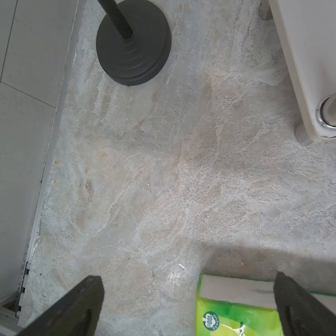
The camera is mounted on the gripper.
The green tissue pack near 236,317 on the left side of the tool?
No.
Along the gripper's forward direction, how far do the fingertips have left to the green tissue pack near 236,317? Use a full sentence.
Counting only the direction the gripper points, the green tissue pack near 236,317 is ahead of the jaw tips by 3.7 centimeters.
